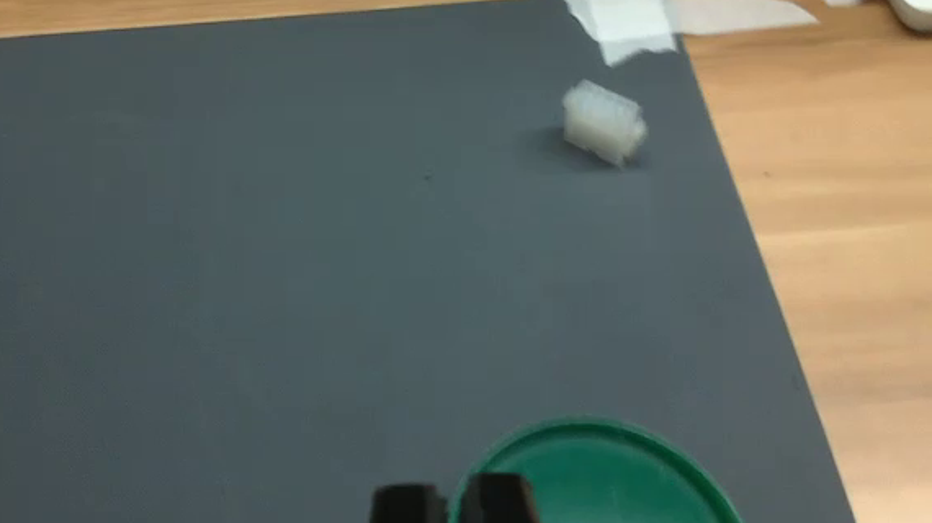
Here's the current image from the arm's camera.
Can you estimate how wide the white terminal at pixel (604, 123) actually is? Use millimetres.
Approximately 32 mm.

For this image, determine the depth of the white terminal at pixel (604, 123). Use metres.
0.365 m.

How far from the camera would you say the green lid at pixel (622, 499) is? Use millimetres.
Roughly 295 mm.

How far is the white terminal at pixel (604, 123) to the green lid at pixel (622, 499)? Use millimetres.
My estimate is 135 mm.

